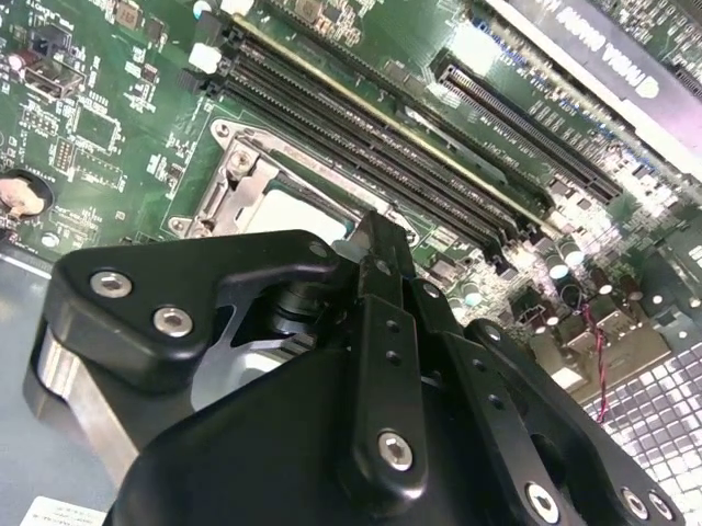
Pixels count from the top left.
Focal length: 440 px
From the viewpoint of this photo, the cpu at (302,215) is 19.2 centimeters away.
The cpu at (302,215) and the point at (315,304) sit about 8.9 centimeters from each other.
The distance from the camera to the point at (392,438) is 6.5 centimeters.
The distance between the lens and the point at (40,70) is 15.7 centimeters.
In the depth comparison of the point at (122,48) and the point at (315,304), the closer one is the point at (315,304).
